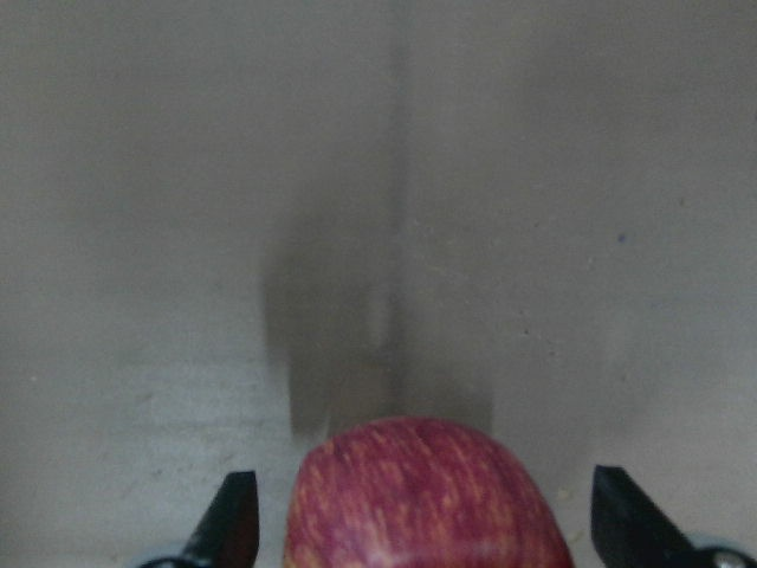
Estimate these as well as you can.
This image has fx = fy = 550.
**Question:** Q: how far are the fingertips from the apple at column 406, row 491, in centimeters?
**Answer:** Around 5 cm to the apple at column 406, row 491.

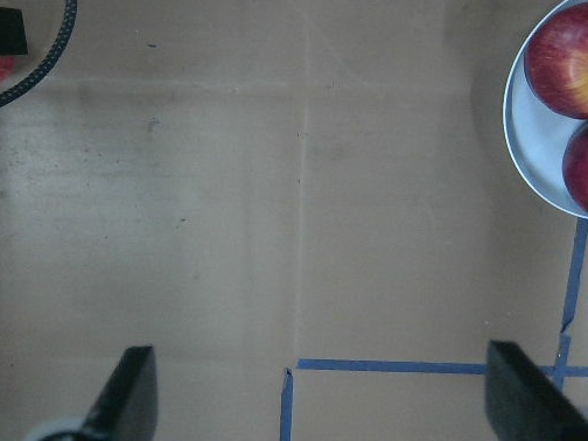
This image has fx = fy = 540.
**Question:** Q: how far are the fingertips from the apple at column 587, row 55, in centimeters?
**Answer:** Around 29 cm to the apple at column 587, row 55.

